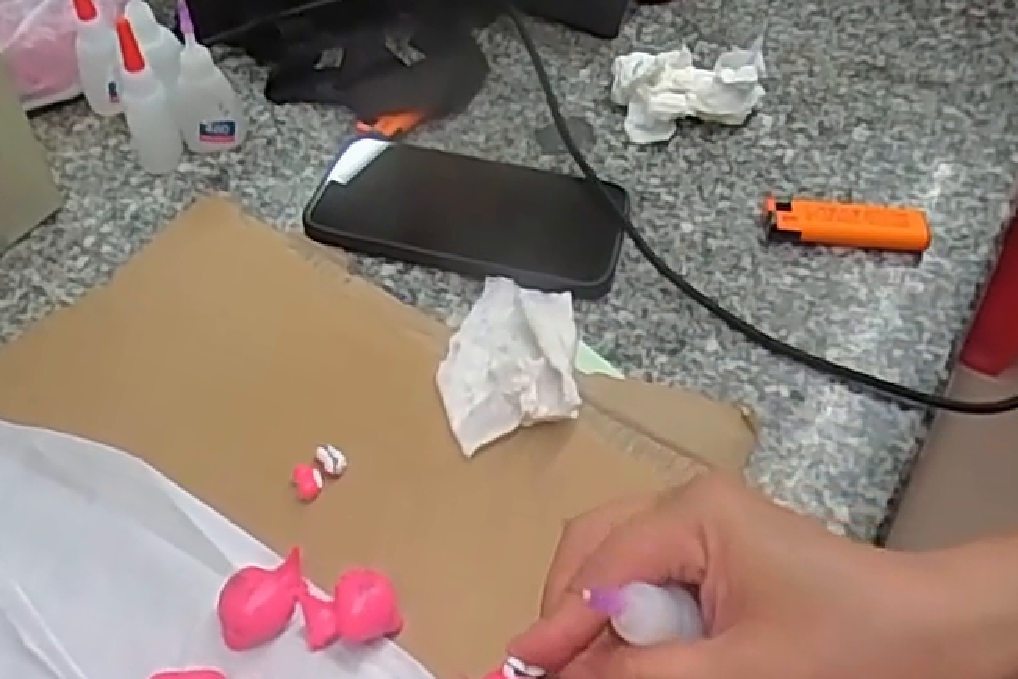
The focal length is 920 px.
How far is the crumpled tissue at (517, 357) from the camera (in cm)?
42.0
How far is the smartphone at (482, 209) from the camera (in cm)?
49.2
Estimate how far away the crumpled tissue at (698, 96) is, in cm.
56.3
